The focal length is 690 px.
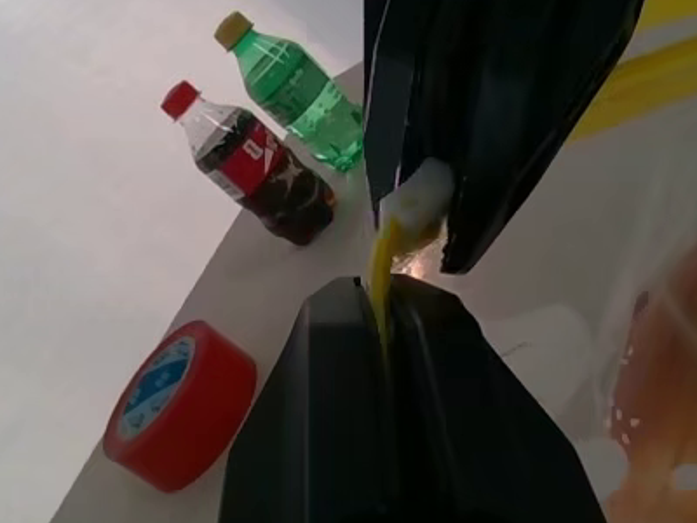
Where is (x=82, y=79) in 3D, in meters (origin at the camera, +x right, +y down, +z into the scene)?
(-0.304, -0.209, 0.769)

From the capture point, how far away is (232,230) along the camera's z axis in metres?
0.76

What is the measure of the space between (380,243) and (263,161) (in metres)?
0.46

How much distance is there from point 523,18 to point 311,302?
0.04 m

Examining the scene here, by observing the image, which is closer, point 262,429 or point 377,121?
point 262,429

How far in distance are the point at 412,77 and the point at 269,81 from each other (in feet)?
1.56

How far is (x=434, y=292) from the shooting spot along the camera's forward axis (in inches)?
3.33

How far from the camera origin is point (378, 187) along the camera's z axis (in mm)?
99

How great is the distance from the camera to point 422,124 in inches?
3.74

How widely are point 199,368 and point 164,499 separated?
0.11 meters

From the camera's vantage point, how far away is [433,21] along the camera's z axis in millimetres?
93

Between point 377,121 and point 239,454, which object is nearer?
point 239,454

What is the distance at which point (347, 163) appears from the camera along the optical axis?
0.62 metres

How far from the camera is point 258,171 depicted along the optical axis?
1.737 feet

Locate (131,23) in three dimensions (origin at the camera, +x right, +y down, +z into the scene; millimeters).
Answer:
(-257, -282, 796)

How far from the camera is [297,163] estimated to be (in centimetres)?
55.8

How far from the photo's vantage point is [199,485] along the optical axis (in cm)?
48.6

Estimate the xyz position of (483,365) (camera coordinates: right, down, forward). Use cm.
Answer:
(1.4, 1.1, 7.2)
